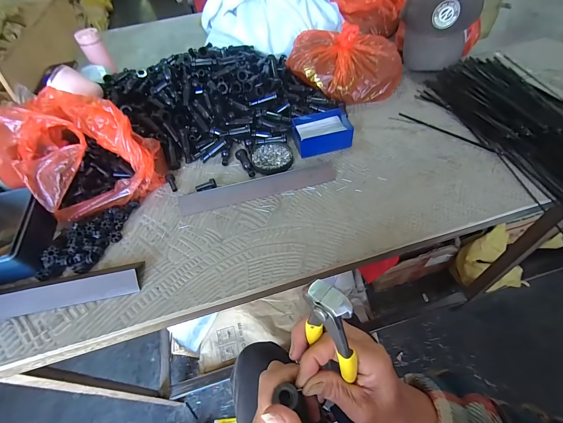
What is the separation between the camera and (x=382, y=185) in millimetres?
507

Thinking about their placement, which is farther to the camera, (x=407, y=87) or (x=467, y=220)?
(x=407, y=87)

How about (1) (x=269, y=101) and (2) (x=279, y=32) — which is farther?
(2) (x=279, y=32)

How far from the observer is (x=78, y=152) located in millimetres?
470

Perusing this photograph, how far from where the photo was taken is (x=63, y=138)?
558 mm

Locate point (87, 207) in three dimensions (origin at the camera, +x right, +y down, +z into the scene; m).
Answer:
(-0.344, -0.007, 0.492)

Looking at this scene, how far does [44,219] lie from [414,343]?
1220mm

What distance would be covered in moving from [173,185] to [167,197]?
0.086 ft

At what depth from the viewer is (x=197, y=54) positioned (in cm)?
67.6

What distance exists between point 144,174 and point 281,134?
28.2 cm

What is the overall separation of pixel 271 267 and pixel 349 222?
5.86 inches

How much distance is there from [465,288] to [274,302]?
71.8 centimetres

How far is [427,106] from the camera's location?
65.7 cm

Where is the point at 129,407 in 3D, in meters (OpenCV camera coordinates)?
(-0.554, 0.710, 1.009)

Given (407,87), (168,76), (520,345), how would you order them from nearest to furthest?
(168,76), (407,87), (520,345)

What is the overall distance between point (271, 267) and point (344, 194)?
0.189m

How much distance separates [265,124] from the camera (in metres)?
0.593

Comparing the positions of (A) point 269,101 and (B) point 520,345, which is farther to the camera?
(B) point 520,345

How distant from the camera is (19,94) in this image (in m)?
0.623

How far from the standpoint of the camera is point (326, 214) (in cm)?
46.9

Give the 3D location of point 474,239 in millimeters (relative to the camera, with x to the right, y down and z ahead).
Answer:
(712, 101, 1024)

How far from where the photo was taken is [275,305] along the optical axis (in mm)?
1075

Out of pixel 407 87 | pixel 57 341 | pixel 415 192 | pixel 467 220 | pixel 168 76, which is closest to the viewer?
pixel 57 341
